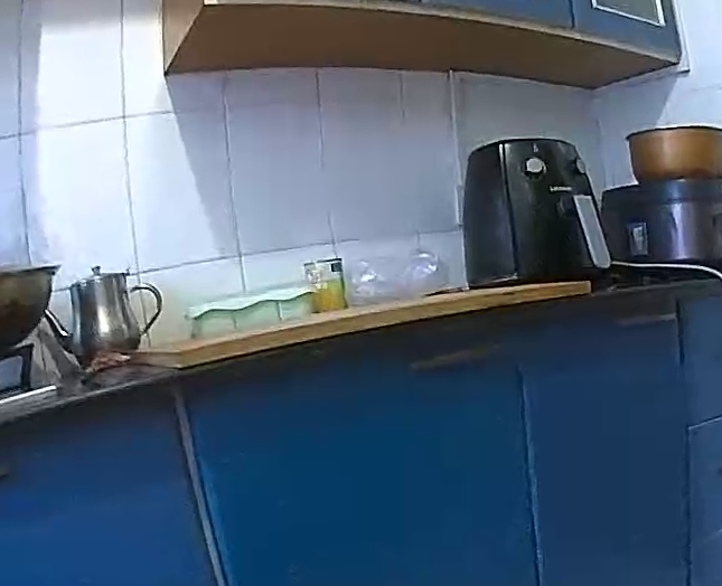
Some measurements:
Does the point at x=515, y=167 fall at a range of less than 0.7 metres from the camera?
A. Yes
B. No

B

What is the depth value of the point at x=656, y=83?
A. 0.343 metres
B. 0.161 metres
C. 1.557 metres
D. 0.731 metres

C

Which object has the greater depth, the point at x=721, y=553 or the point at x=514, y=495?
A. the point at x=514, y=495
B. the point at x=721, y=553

B

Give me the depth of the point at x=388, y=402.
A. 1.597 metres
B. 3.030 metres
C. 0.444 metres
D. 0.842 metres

D

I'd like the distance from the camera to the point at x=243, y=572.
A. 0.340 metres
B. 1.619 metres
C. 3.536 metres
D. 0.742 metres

D

